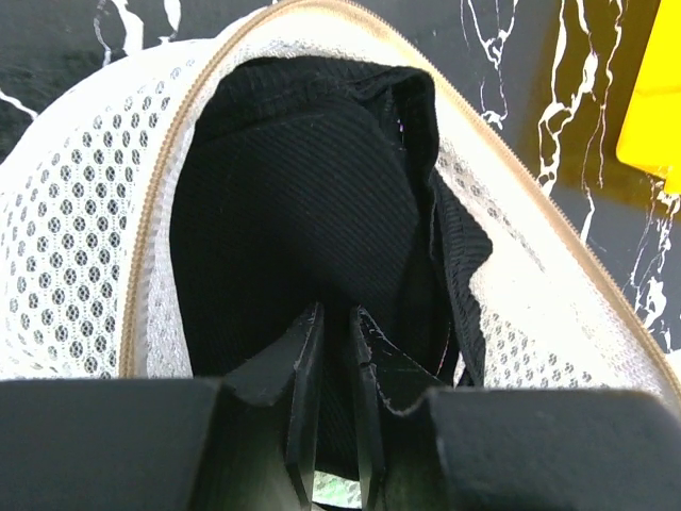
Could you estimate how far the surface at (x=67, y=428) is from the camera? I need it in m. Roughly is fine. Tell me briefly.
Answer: The distance from the camera to the surface at (x=67, y=428) is 0.03m.
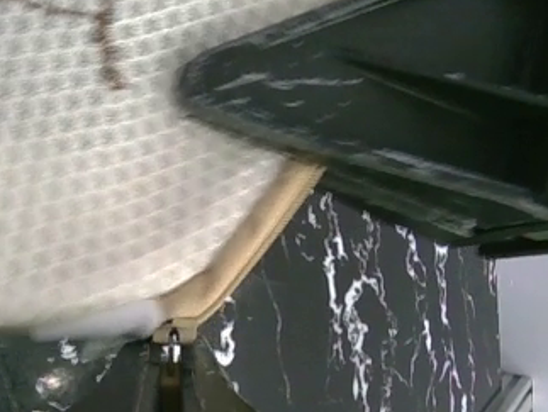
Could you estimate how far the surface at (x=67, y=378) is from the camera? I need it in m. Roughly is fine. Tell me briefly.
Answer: The distance from the camera to the surface at (x=67, y=378) is 0.27m.
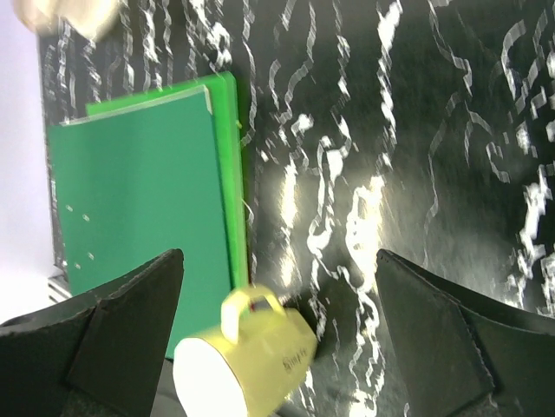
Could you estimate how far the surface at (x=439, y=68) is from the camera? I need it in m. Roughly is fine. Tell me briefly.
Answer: The distance from the camera to the surface at (x=439, y=68) is 0.24m.
